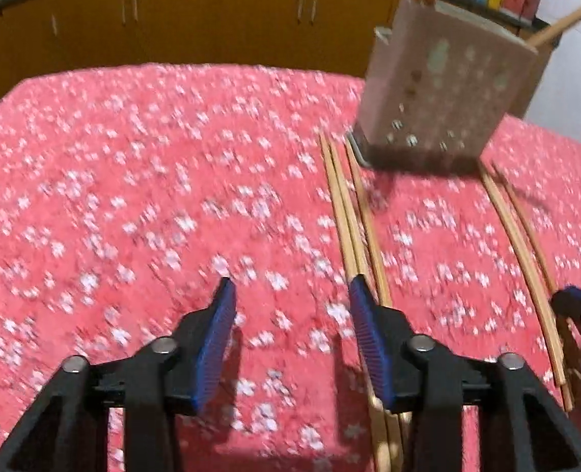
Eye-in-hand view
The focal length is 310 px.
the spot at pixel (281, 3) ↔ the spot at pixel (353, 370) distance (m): 1.329
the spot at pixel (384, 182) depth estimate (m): 0.244
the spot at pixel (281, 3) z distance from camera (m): 1.019
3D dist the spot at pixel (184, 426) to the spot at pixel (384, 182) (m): 0.219
